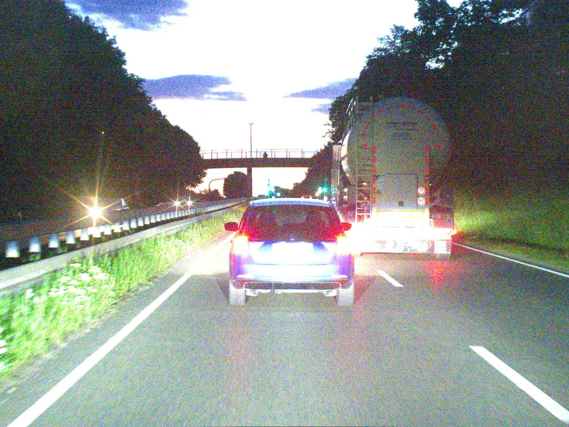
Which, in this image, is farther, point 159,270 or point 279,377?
point 159,270

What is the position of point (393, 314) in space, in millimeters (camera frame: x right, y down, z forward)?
(1367, 1254, 15255)

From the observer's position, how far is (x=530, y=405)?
8.96m

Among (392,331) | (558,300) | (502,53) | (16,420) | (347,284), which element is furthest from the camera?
(502,53)

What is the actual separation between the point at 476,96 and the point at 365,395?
5254 centimetres

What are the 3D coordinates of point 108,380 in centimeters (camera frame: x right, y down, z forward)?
(-143, 135, 992)

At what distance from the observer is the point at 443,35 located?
63.6 meters

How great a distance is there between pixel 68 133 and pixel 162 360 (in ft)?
227

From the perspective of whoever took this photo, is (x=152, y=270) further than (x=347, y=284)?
Yes

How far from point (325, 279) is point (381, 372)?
14.4ft

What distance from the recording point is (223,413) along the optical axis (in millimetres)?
8566

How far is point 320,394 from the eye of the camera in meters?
9.35

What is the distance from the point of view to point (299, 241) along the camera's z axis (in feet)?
49.2

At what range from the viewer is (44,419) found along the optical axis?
8271 mm

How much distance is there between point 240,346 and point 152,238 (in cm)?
1249

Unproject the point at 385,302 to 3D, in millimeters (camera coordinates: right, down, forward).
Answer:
(1423, 1248, 17149)

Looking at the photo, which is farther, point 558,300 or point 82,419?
point 558,300

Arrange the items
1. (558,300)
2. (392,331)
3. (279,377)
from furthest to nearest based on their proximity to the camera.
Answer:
1. (558,300)
2. (392,331)
3. (279,377)

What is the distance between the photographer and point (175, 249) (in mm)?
23968

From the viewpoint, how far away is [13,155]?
76.8 m

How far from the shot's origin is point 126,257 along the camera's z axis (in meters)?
19.0

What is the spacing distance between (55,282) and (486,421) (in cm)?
634

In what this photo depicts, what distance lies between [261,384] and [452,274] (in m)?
13.6
